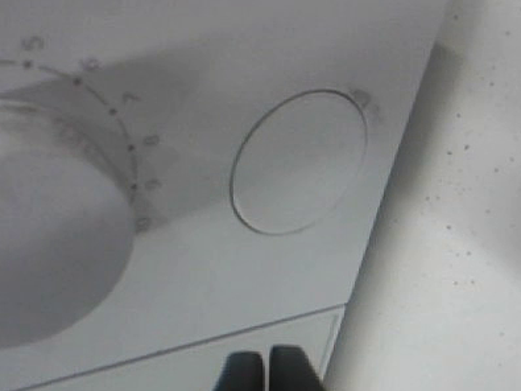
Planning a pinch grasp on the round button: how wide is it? 3.4 centimetres
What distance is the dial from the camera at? 9.4 centimetres
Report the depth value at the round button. 13.7 centimetres
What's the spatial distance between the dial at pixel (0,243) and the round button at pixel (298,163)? 6.4 centimetres
